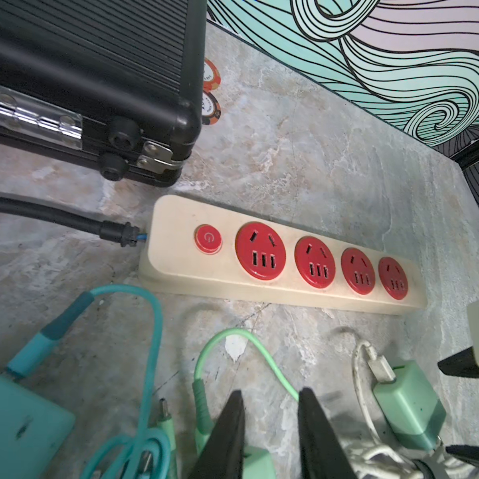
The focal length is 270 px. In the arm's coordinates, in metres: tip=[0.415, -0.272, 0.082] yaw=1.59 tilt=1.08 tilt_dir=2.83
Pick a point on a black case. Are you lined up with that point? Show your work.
Black case: pixel (58, 50)
Spot straight below the gripper: (212, 401)
Offset right in the image ≈ -0.103 m
Offset up in the image ≈ 0.124 m
Image right, in the arm's axes = (cos(yaw), sin(yaw)) = (cos(1.59), sin(1.59)) = (-0.019, 1.000)
Image up, in the arm's axes = (-sin(yaw), cos(yaw)) = (-1.000, -0.019)
Move = offset right * image right + offset up * image up = -0.103 * (-0.019, 1.000) + 0.124 * (-1.000, -0.019) = (-0.122, -0.105) m
Target = tip + move = (0.415, -0.272) + (-0.122, -0.105) = (0.293, -0.377) m
Distance to move = sqrt((-0.122)^2 + (-0.105)^2) = 0.161 m
Lined up (within 0.02 m)? 0.161 >= 0.02, so no
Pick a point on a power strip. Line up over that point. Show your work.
Power strip: pixel (279, 258)
Spot straight below the gripper: (212, 401)
Offset right in the image ≈ 0.032 m
Offset up in the image ≈ 0.078 m
Image right, in the arm's axes = (cos(yaw), sin(yaw)) = (cos(1.59), sin(1.59)) = (-0.019, 1.000)
Image up, in the arm's axes = (-sin(yaw), cos(yaw)) = (-1.000, -0.019)
Move = offset right * image right + offset up * image up = 0.032 * (-0.019, 1.000) + 0.078 * (-1.000, -0.019) = (-0.079, 0.031) m
Target = tip + move = (0.415, -0.272) + (-0.079, 0.031) = (0.336, -0.241) m
Distance to move = sqrt((-0.079)^2 + 0.031^2) = 0.085 m
Lined up before the move (within 0.02 m)? 0.085 >= 0.02, so no
